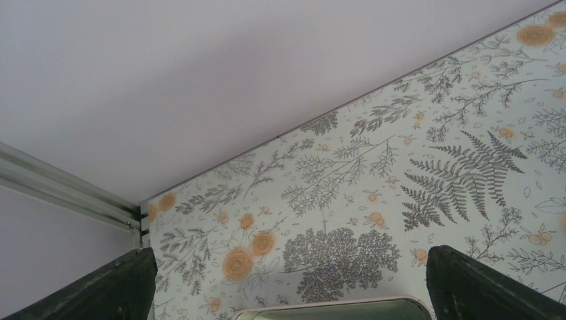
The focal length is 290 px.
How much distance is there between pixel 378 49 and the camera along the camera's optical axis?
0.376 m

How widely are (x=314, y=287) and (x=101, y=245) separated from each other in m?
0.304

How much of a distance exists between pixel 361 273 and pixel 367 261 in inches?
0.57

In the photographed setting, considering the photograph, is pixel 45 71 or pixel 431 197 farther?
pixel 431 197

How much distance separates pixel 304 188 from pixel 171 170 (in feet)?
0.679

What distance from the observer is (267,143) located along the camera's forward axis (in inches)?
17.16

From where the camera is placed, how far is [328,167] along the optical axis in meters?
0.383

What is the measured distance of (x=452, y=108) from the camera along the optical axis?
1.213 feet

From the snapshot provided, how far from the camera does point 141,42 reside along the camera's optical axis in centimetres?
28.1

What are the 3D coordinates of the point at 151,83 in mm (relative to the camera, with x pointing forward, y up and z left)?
(320, 85, 148)

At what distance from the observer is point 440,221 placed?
31.1cm

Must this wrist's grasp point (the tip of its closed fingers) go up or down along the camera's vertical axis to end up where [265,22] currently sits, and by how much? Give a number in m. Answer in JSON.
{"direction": "up", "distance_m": 0.178}

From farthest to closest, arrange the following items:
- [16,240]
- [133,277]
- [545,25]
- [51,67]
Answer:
[545,25], [16,240], [51,67], [133,277]

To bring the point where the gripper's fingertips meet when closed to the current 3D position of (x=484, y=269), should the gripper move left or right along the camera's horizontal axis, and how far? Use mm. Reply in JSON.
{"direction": "right", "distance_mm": 49}

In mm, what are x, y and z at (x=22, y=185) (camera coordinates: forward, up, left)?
(328, -30, 301)

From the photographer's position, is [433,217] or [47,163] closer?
[433,217]

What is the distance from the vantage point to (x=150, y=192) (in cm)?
46.2

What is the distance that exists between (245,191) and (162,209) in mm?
136

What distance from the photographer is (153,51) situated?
0.292 m

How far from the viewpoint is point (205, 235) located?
1.282 ft

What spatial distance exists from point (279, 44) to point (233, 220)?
0.756 ft

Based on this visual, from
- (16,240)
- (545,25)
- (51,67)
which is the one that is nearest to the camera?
(51,67)

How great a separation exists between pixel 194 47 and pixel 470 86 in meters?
0.348

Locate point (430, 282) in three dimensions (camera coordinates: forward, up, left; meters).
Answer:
(0.093, -0.040, -0.047)

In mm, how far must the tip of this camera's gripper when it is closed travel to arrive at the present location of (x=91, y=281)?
55

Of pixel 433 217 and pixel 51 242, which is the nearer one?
pixel 433 217

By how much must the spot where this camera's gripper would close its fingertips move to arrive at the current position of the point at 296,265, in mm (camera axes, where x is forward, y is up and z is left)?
(240, -88, -13)
